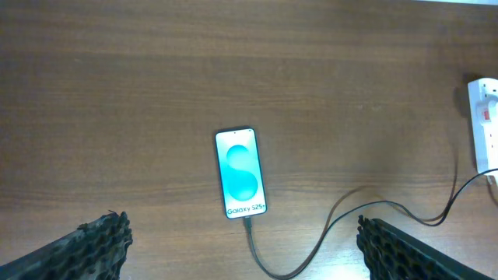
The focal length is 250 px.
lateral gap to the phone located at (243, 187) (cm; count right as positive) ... -1.1
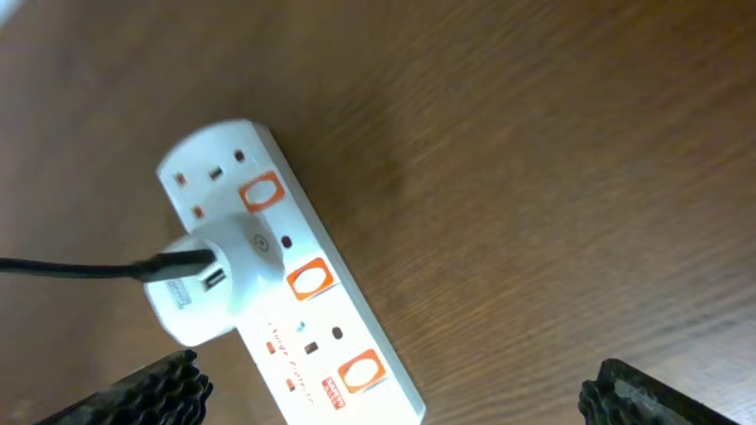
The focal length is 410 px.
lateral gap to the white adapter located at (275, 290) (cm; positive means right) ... -6.3
